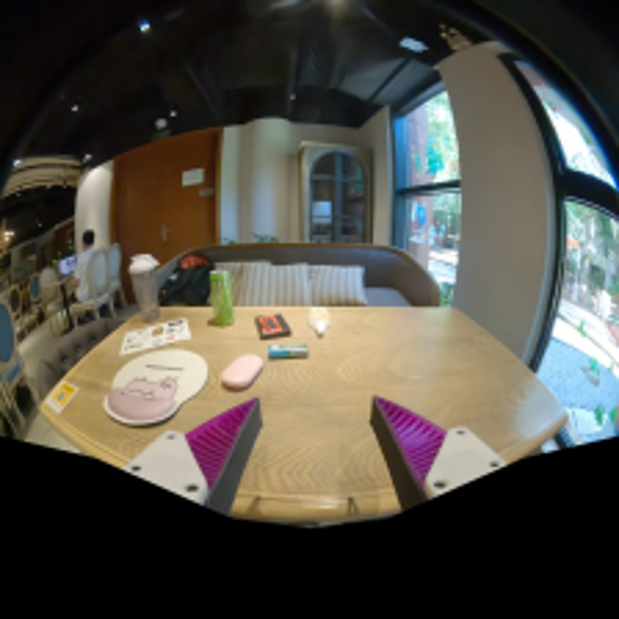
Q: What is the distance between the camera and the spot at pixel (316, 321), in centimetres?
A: 64.4
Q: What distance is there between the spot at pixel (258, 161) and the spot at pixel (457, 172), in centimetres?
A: 239.5
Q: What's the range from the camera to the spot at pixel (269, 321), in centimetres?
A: 65.5
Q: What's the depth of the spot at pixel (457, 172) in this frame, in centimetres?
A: 131.1
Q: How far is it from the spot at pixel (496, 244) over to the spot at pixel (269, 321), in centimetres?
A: 118.3
